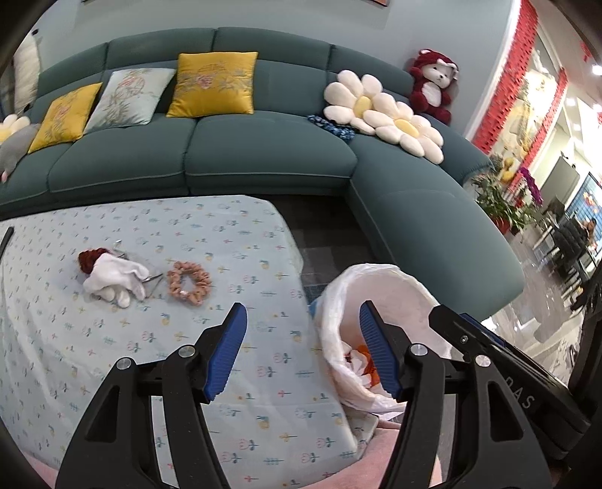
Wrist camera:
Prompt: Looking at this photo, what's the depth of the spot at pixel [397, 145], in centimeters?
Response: about 111.4 centimeters

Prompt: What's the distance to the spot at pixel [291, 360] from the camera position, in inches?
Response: about 11.5 inches

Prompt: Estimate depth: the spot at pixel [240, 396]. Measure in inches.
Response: about 9.5 inches

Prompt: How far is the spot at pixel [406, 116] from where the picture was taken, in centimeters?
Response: about 119.9 centimeters

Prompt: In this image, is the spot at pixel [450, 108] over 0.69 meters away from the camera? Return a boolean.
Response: true

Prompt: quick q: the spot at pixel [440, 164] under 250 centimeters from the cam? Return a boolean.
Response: true

